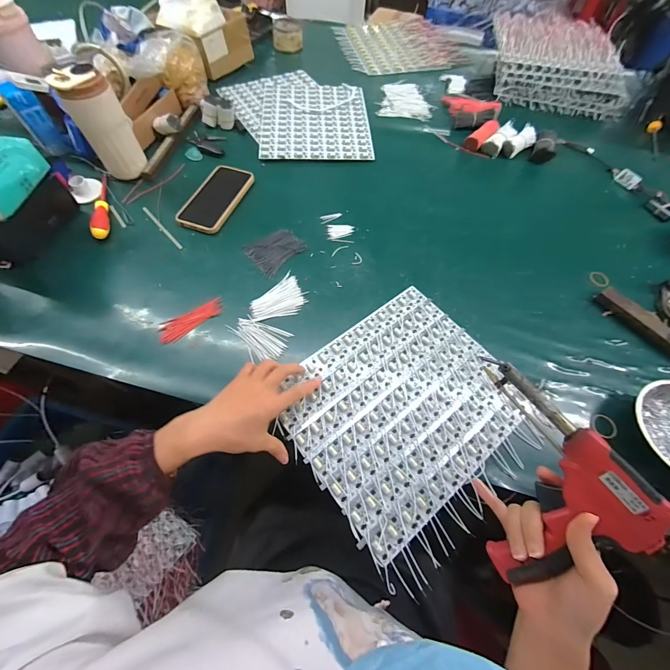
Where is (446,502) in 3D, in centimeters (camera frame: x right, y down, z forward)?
(12.8, 19.2, 35.4)

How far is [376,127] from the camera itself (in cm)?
71.2

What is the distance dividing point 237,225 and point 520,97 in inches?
31.76

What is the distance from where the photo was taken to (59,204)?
1.689 feet

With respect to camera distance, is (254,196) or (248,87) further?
(248,87)

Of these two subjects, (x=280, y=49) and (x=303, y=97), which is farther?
(x=280, y=49)

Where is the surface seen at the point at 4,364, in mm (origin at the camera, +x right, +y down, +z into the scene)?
(-581, 52, 542)

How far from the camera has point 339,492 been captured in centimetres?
35.5

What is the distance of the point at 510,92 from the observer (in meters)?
0.789

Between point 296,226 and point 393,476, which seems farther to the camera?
point 296,226

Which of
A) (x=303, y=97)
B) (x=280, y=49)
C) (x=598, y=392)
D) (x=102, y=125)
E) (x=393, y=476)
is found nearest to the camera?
(x=393, y=476)

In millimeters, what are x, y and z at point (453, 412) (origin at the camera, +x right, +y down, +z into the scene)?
(155, 102, 403)

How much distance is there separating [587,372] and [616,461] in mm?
225

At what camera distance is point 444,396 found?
0.414 m

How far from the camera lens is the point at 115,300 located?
480 millimetres

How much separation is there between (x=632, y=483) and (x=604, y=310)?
0.348 meters

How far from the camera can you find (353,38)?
91.6 centimetres

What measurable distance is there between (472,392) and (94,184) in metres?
0.758

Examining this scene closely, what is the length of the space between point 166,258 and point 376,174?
44.0 cm

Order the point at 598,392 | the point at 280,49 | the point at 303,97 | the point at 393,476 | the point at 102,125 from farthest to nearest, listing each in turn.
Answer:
the point at 280,49
the point at 303,97
the point at 102,125
the point at 598,392
the point at 393,476

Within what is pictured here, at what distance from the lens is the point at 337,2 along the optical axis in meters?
1.608

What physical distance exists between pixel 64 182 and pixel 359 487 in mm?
698

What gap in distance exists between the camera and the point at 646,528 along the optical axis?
0.243m
